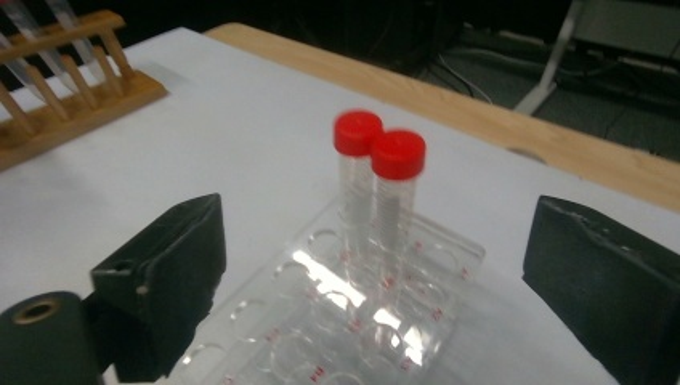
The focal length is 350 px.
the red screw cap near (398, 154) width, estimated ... 0.019m.
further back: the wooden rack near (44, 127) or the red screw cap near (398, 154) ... The wooden rack.
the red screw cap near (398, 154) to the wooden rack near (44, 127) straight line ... 0.396m.
